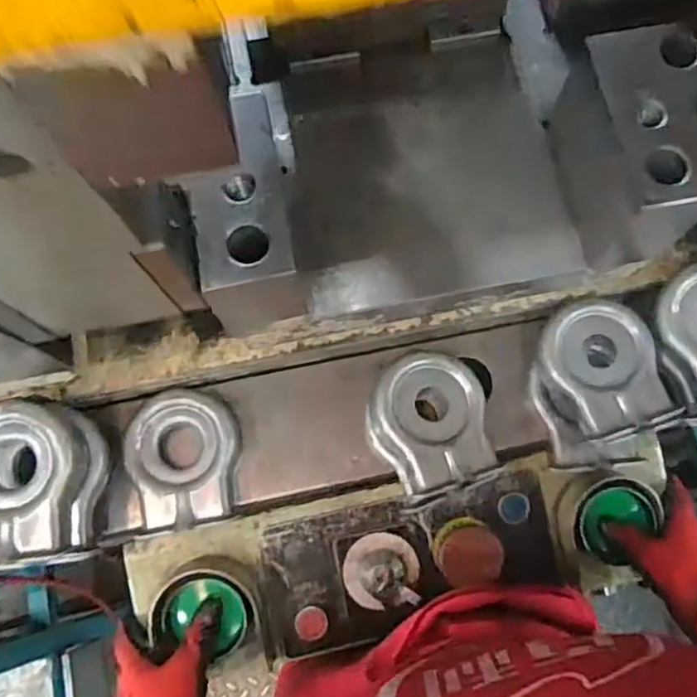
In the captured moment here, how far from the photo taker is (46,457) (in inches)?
20.85

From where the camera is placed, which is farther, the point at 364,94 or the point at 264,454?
the point at 264,454

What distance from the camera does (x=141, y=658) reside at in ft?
1.756

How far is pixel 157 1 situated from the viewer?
0.132 m

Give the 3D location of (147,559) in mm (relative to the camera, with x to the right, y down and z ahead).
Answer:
(-175, 184, 589)

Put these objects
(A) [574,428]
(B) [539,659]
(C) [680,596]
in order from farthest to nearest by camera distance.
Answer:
1. (A) [574,428]
2. (C) [680,596]
3. (B) [539,659]

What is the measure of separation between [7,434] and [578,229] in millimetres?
487

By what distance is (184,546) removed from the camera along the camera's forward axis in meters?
0.588

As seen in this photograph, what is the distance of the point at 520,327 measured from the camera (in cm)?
61.0

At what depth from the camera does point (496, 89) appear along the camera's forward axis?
1.773 ft

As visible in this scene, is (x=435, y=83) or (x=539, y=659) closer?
(x=539, y=659)

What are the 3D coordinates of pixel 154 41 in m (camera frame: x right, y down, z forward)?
(-0.059, -0.094, 0.205)

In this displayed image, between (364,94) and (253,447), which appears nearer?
(364,94)

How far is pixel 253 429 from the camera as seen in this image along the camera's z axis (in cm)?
61.1

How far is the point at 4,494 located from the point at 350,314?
30.4 centimetres

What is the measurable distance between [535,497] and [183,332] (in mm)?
356

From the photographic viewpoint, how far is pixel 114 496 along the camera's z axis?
591mm

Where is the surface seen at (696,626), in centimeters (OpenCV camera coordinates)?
(26.1, 20.9, 48.7)

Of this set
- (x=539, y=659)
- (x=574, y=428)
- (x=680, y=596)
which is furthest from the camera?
(x=574, y=428)

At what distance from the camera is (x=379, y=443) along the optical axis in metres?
0.575

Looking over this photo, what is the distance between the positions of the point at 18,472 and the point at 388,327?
0.323m

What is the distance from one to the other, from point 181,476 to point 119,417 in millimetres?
86

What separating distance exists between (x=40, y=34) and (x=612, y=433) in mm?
510
